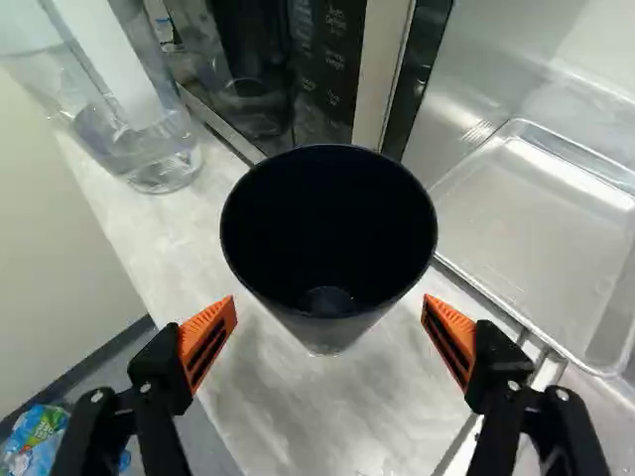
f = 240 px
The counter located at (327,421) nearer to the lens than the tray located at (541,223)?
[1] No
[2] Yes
2
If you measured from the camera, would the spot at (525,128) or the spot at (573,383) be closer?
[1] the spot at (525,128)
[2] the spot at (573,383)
2
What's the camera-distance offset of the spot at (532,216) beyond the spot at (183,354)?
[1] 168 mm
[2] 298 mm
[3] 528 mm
1
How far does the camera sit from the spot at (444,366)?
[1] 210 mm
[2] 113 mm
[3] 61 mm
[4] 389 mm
1
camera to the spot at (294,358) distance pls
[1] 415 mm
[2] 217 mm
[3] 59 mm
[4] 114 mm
2
